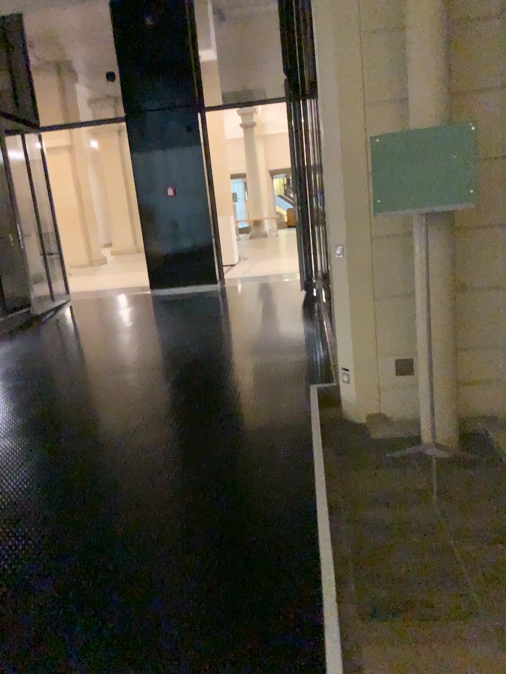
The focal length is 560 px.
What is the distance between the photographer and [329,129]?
3516 mm

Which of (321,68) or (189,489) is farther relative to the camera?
(321,68)

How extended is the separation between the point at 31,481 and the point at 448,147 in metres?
2.92

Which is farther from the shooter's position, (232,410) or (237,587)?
(232,410)

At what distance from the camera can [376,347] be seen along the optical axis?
3.77 m

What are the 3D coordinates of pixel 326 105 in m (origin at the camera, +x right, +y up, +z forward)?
(0.45, 1.42, 3.47)

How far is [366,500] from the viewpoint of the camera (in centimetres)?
288

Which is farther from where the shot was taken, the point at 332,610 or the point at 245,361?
the point at 245,361

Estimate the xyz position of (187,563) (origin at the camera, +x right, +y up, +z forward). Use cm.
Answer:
(-29, -98, 241)

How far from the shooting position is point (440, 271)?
3131 mm

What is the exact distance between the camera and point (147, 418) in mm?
3953

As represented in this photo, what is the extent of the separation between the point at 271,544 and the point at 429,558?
2.22ft

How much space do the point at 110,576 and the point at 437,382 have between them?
87.2 inches

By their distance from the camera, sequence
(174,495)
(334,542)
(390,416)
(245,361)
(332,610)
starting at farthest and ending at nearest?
1. (245,361)
2. (390,416)
3. (174,495)
4. (334,542)
5. (332,610)

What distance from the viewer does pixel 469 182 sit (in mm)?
2723

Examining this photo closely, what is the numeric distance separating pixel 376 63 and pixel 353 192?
2.50 ft

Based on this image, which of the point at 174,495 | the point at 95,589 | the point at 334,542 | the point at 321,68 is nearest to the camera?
the point at 95,589

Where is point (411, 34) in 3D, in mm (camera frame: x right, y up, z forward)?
(810, 1552, 2889)

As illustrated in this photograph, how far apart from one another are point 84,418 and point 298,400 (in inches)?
60.8

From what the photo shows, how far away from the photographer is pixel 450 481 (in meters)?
2.98

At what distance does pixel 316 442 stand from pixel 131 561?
1141mm

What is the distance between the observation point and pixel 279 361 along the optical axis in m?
4.76

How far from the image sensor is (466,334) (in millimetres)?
3717
